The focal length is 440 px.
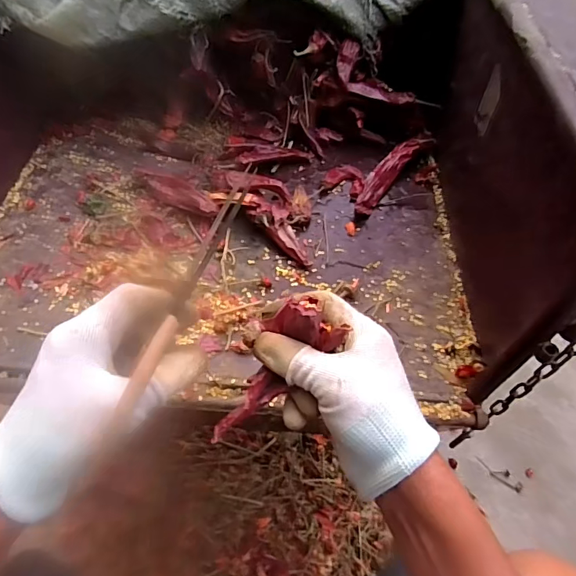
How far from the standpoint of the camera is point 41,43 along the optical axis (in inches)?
21.37

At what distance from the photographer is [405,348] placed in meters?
0.43

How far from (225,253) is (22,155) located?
0.30 m

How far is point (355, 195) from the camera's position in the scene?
1.827ft

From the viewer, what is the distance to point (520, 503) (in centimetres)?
75.3

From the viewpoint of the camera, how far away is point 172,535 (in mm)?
568

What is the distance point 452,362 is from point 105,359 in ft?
1.04

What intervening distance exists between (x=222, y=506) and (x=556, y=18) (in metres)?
0.66

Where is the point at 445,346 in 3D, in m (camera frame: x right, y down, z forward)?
(0.156, 0.058, 0.435)

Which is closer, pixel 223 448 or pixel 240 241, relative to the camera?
pixel 240 241

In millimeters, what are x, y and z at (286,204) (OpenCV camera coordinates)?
(-2, -100, 523)

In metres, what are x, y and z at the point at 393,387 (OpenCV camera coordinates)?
(0.065, 0.061, 0.269)

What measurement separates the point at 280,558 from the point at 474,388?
1.254 feet

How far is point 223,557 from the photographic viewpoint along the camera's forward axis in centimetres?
57.6

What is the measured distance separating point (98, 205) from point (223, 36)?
256mm

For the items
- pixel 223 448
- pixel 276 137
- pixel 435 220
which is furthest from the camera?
pixel 223 448

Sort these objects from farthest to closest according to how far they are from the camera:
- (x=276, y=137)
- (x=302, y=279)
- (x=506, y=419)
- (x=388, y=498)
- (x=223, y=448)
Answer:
1. (x=506, y=419)
2. (x=223, y=448)
3. (x=276, y=137)
4. (x=302, y=279)
5. (x=388, y=498)

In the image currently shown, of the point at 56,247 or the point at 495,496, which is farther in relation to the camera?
the point at 495,496

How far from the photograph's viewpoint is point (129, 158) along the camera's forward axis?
580 mm

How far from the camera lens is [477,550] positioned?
235 mm

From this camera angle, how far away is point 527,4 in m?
0.39

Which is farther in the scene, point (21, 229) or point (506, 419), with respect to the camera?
point (506, 419)

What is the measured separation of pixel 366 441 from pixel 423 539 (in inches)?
2.54
